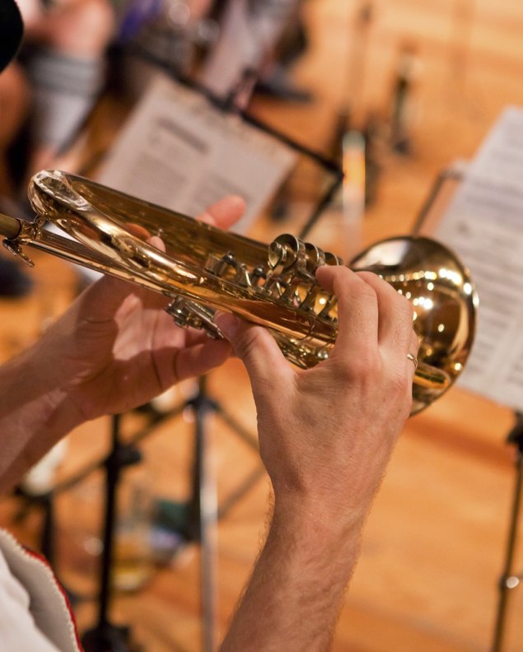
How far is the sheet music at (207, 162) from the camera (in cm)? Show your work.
Edge pixels: (125, 124), (267, 204)
True size ≈ 13.5 cm
Size in pixels = √((267 − 125)² + (204 − 124)²) = 163 px
Focal length ≈ 2600 px
Depth = focal length × true size / size in pixels = 2600 × 13.5 / 163 = 215.3 cm
